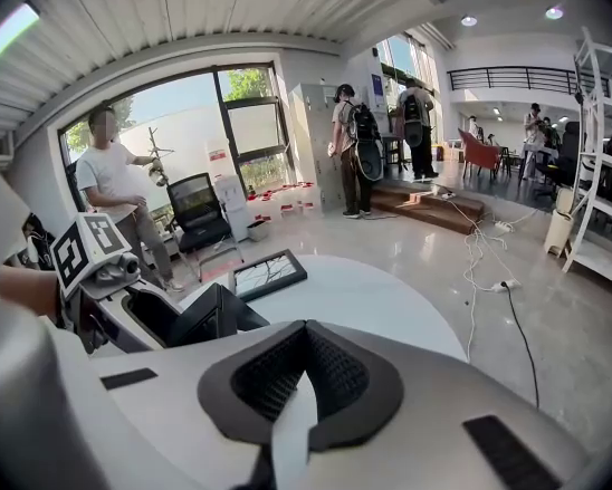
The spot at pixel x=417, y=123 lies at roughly 2.01 meters from the camera.
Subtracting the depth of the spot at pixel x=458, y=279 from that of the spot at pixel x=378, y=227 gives 0.85 meters.
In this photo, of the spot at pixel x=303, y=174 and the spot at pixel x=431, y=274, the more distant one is the spot at pixel x=303, y=174.
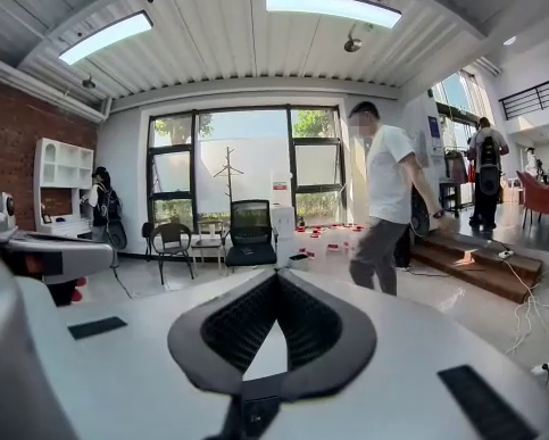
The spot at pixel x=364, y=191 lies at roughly 2.16 meters from the camera.
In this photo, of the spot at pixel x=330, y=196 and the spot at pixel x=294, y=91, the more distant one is the spot at pixel x=330, y=196.
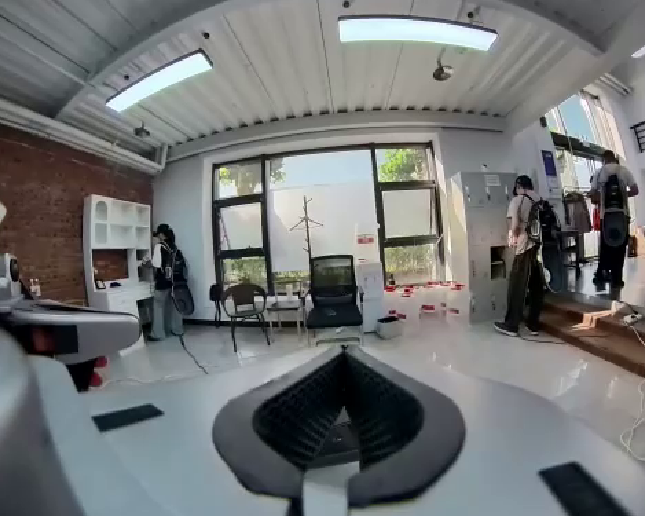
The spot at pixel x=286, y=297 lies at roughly 2.87 meters from the camera.
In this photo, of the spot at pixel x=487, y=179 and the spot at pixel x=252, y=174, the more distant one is the spot at pixel x=252, y=174.
